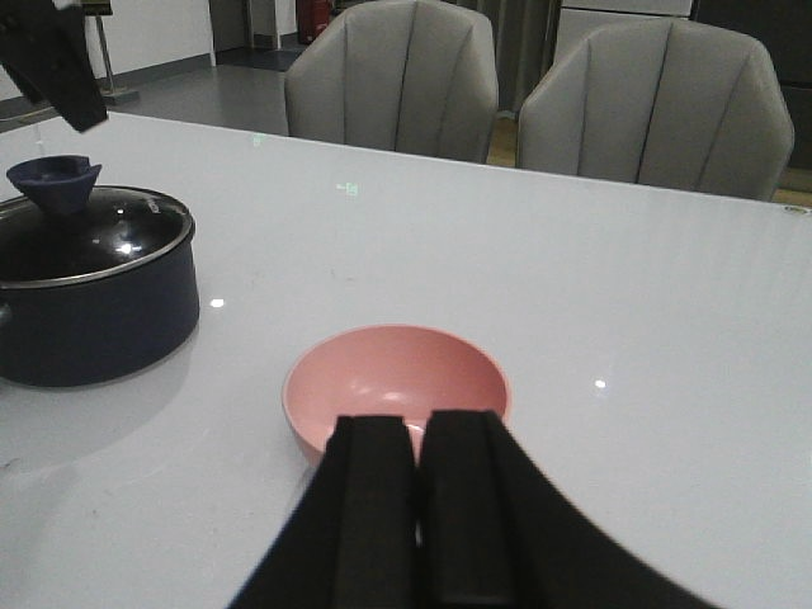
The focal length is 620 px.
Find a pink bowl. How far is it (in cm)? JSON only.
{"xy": [404, 371], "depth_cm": 42.5}
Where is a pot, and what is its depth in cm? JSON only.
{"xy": [99, 286], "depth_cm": 40.8}
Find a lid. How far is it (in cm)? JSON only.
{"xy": [124, 227], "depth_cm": 46.5}
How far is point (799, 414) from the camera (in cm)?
44.9
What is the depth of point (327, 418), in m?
0.403
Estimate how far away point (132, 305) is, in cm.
42.8
